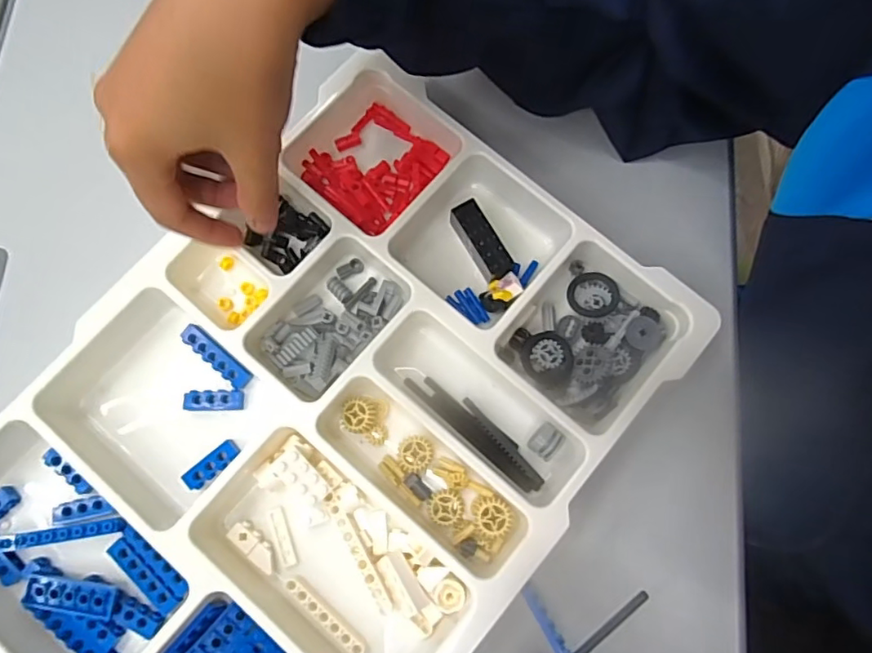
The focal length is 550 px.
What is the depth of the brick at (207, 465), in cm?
31.2
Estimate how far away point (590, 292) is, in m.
0.327
